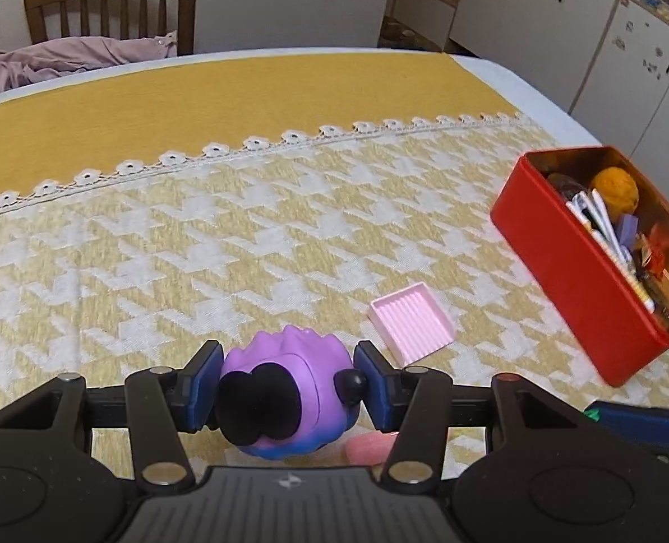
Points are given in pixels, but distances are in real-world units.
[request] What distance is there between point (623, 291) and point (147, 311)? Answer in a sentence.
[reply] Measured in 3D, the distance from point (623, 291) to point (147, 311) is 11.7 inches.
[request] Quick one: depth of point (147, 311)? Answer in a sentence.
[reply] In this image, the depth of point (147, 311) is roughly 8.8 inches.
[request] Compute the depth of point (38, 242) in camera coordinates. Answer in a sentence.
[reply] Point (38, 242) is at a depth of 9.1 inches.
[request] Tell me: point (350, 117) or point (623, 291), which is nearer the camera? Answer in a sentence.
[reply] Of point (350, 117) and point (623, 291), the camera is closer to point (623, 291).
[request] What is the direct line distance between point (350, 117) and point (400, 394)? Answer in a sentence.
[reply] Point (400, 394) lies at a distance from point (350, 117) of about 13.0 inches.
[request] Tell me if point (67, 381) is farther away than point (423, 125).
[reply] No
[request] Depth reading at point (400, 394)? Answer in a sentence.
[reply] The z-distance from the camera to point (400, 394) is 4.3 inches.
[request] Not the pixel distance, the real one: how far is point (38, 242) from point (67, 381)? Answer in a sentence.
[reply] The segment joining point (38, 242) and point (67, 381) has a length of 8.0 inches.
